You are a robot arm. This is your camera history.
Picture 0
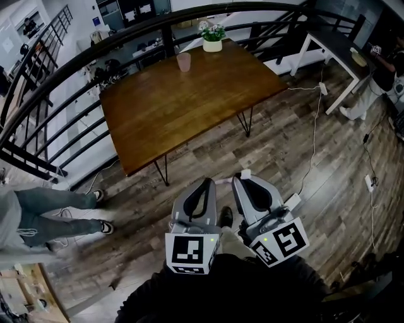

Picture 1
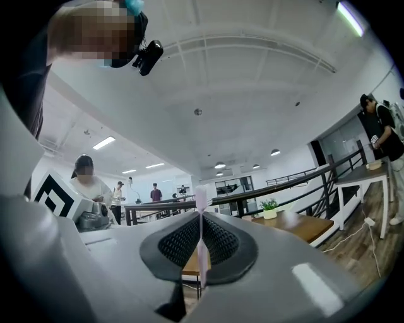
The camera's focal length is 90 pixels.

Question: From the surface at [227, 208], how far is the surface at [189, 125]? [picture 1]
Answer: 7.10 m

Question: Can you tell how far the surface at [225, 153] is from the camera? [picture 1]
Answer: 5.89 m

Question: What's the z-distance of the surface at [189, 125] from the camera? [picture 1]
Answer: 3.39 m

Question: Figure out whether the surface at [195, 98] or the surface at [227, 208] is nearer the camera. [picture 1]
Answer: The surface at [195, 98]

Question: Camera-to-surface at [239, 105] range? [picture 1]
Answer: 2.73 m

